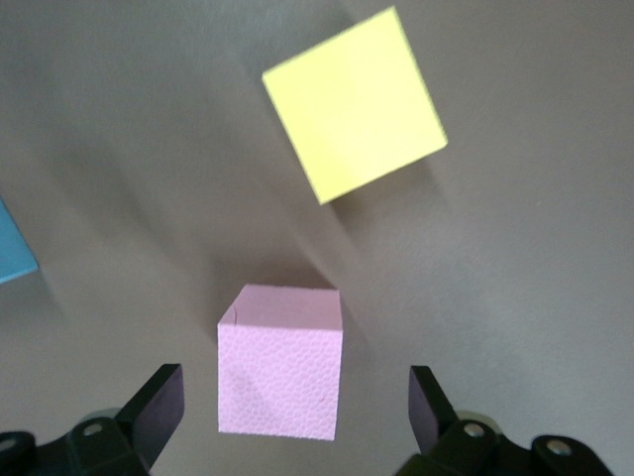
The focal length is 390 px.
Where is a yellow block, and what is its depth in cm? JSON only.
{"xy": [354, 101], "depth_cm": 16.1}
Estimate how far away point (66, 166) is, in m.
0.235
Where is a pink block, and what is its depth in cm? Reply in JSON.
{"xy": [279, 376], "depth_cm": 18.7}
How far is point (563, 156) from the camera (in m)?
0.222
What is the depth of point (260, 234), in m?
0.239
